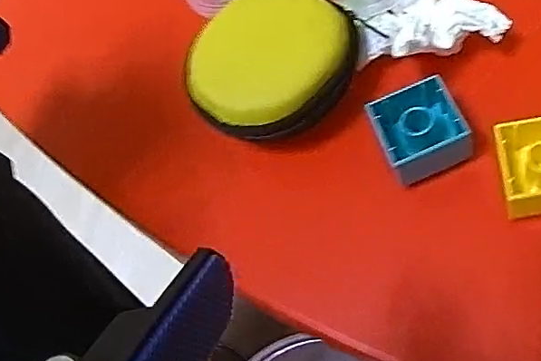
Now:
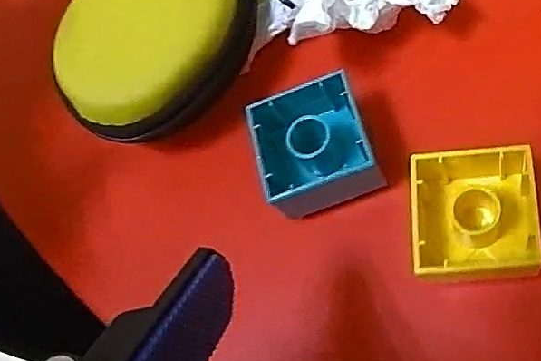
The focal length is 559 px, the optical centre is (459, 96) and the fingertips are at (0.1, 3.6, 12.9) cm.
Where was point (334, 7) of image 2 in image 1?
[426, 33]
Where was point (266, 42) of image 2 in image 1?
[367, 63]
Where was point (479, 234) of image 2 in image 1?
out of view
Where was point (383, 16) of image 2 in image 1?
[458, 39]
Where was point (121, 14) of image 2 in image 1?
[250, 45]
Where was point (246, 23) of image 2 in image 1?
[354, 48]
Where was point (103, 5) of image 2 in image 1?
[233, 39]
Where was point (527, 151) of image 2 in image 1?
out of view
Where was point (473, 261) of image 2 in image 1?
out of view
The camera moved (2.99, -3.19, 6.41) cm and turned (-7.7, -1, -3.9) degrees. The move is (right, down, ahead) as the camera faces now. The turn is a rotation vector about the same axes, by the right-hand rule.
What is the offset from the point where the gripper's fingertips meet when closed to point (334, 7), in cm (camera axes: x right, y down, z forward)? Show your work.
Match in image 1: (426, 33)
Lens distortion: small
Corrected for the turn = (426, 33) rotated by (7.7, 1, 3.9) degrees = (442, -46)
Parallax in x = 442 − 334 = 108 px
Pixels from centre = 442 − 459 = -17 px
Depth = (focal length × move right − pixels from centre × move ahead) / parallax = (559 × 2.99 − (-17) × 6.41) / 108 = (1671.41 − (-108.97)) / 108 = 1780.38 / 108 = 16.5 cm
Right of the camera = (x − centre x) × depth / focal length = (334 − 459) × 16.5 / 559 = -3.7 cm
Down from the camera = (y − centre y) × depth / focal length = (7 − 96) × 16.5 / 559 = -2.6 cm
Offset = (right, down, depth) − fingertips = (-3.7, -2.6, 16.5) − (0.1, 3.6, 12.9) = (-3.8, -6.2, 3.6) cm
Between the fingers? no
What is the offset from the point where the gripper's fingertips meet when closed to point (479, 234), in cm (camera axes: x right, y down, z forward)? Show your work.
Match in image 1: out of view, so can't triangulate
Depth by eye ≈ 13.3 cm
Right of the camera = (x − centre x) × depth / focal length = (479 − 459) × 13.3 / 559 = 0.5 cm
Down from the camera = (y − centre y) × depth / focal length = (234 − 96) × 13.3 / 559 = 3.3 cm
Offset = (right, down, depth) − fingertips = (0.5, 3.3, 13.3) − (0.1, 3.6, 12.9) = (0.4, -0.3, 0.4) cm
Between the fingers? yes
